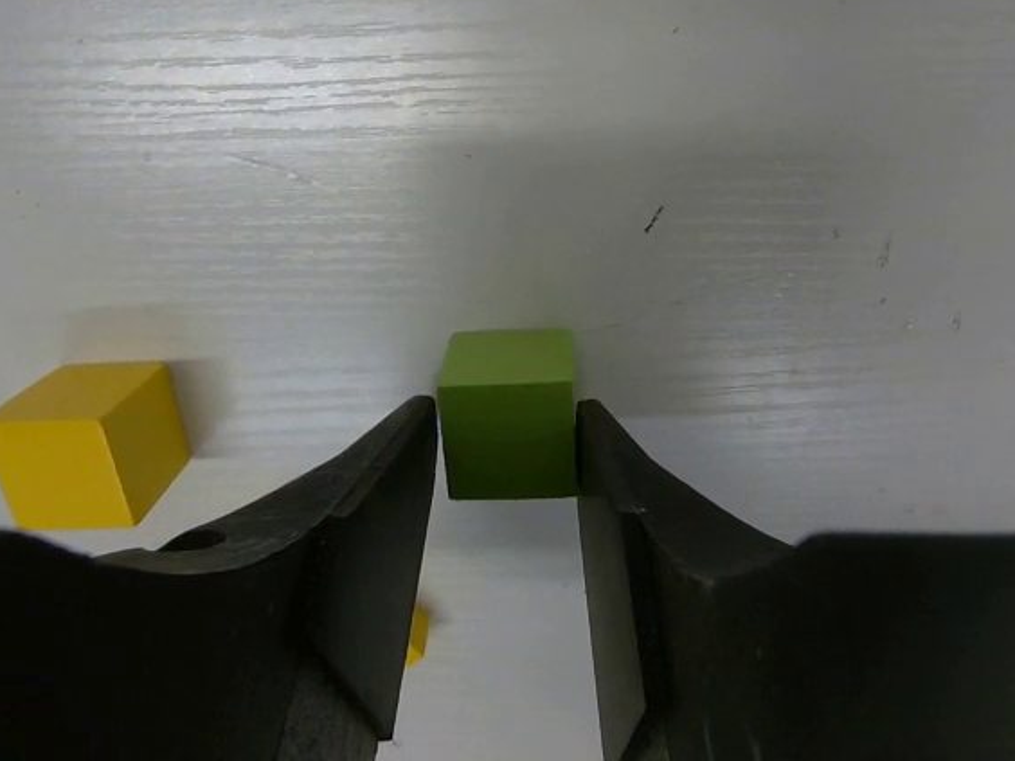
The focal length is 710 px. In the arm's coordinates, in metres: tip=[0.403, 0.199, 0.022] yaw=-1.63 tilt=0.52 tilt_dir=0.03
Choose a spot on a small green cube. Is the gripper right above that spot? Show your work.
Small green cube: at (504, 382)
Where the gripper would land: (502, 414)
Offset right in the picture: about 0.002 m
Offset up in the picture: about 0.016 m
Picture right, in the arm's axes = (cos(yaw), sin(yaw)) = (cos(-1.63), sin(-1.63)) = (-0.059, -0.998)
Picture up, in the arm's axes = (-sin(yaw), cos(yaw)) = (0.998, -0.059)
Move = offset right * picture right + offset up * picture up = 0.002 * (-0.059, -0.998) + 0.016 * (0.998, -0.059) = (0.016, -0.003) m
New position = tip + move = (0.403, 0.199) + (0.016, -0.003) = (0.419, 0.196) m
Distance to move = sqrt(0.016^2 + (-0.003)^2) = 0.016 m
Lined up (within 0.02 m)? 0.016 < 0.02, so yes
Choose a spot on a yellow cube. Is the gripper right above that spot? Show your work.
Yellow cube: at (89, 445)
Where the gripper would land: (502, 414)
Offset right in the picture: about -0.077 m
Offset up in the picture: about 0.002 m
Picture right, in the arm's axes = (cos(yaw), sin(yaw)) = (cos(-1.63), sin(-1.63)) = (-0.059, -0.998)
Picture up, in the arm's axes = (-sin(yaw), cos(yaw)) = (0.998, -0.059)
Move = offset right * picture right + offset up * picture up = -0.077 * (-0.059, -0.998) + 0.002 * (0.998, -0.059) = (0.007, 0.077) m
New position = tip + move = (0.403, 0.199) + (0.007, 0.077) = (0.410, 0.276) m
Distance to move = sqrt(0.007^2 + 0.077^2) = 0.077 m
Lined up (within 0.02 m)? 0.077 >= 0.02, so no
